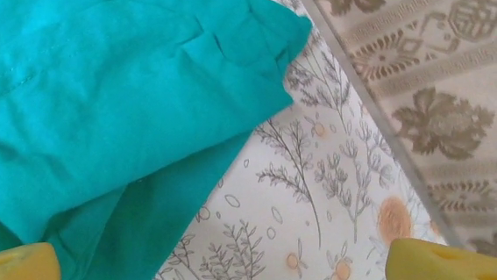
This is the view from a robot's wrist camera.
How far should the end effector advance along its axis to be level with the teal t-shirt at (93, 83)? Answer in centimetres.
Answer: ~7.1 cm.
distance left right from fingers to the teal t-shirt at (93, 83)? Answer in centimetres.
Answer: 5.5 cm to the left.
